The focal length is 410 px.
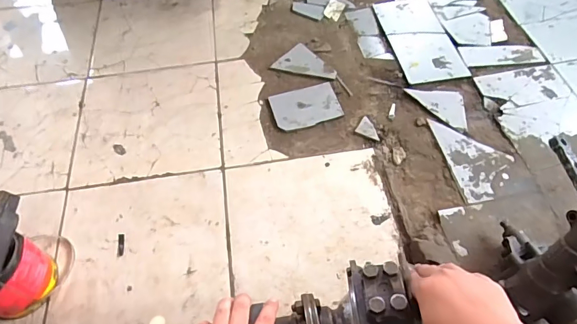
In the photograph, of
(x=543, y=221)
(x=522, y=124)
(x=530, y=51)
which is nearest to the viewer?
(x=543, y=221)

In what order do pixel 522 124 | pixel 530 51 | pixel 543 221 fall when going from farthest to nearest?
pixel 530 51 > pixel 522 124 > pixel 543 221

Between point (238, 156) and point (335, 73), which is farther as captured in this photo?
point (335, 73)

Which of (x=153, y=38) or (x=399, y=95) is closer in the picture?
(x=399, y=95)

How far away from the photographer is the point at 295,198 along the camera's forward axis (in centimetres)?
96.4

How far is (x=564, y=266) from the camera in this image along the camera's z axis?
694mm

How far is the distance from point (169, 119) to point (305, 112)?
37.0 centimetres

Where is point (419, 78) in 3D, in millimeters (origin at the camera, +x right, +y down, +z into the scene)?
(365, -232, 1131)

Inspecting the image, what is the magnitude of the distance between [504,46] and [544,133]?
0.972ft

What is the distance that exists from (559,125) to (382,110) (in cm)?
44.8

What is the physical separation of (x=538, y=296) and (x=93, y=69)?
4.051 ft

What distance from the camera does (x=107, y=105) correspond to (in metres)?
1.13

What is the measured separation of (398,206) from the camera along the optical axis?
95.6 centimetres

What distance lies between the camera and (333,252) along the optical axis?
916 millimetres

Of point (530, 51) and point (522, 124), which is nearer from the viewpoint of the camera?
point (522, 124)

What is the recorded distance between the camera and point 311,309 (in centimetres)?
52.4

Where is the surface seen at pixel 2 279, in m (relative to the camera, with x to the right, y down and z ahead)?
(-0.531, 0.218, 0.752)

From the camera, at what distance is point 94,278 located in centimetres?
89.7

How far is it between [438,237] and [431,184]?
0.462 feet

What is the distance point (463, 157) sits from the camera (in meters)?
1.00

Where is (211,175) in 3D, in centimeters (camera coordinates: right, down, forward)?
(-19.4, 3.5, 102.3)

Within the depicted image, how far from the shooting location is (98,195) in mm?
995

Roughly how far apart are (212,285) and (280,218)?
21.1 cm
